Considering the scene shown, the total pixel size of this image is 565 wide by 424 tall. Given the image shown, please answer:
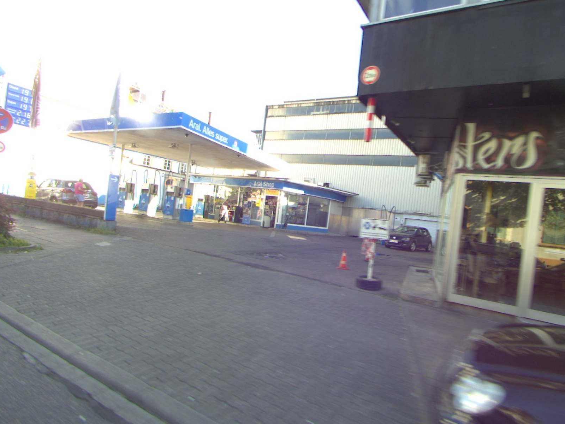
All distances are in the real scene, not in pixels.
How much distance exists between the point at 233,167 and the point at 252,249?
13.3 m

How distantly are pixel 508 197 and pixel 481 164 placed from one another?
6075 millimetres

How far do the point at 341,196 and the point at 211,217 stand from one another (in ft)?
34.1

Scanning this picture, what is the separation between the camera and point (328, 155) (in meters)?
29.8

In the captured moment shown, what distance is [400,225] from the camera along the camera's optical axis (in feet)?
85.9

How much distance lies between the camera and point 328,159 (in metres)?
30.0

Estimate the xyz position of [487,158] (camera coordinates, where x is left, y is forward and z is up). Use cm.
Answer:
(-352, 587, 89)

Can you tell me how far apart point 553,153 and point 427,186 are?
212 inches

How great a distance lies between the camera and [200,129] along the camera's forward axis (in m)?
15.5

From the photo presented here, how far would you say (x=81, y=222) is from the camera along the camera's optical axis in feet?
41.4

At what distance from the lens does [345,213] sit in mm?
28754

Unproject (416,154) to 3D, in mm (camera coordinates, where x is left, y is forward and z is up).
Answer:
(-3832, 9843, 1582)

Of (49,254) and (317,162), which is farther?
(317,162)

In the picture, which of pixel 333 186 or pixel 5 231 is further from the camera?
pixel 333 186

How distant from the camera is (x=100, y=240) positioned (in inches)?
408

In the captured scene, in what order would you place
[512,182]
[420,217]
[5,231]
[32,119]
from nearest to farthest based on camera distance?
[512,182]
[5,231]
[32,119]
[420,217]

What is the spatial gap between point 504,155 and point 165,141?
15441 millimetres

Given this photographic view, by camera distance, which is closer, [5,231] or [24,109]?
[5,231]

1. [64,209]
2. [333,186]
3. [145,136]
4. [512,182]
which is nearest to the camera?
[512,182]

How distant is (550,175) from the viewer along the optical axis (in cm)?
537

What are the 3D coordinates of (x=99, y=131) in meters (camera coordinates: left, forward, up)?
(8.99, 17.64, 3.79)

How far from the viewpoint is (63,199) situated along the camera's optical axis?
16047 mm

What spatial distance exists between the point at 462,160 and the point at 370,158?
22403mm
